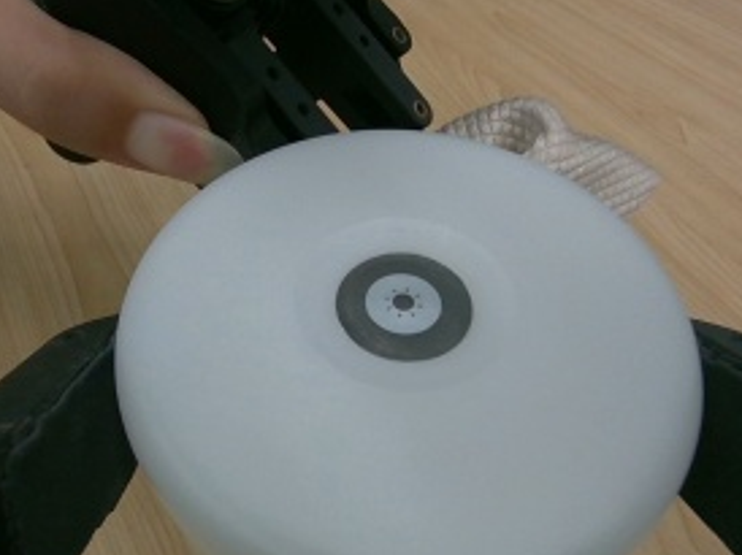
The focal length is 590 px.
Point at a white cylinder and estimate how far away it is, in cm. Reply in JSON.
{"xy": [415, 467], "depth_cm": 5.9}
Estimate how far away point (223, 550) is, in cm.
6.0
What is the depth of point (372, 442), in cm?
6.0
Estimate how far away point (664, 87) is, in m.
0.33
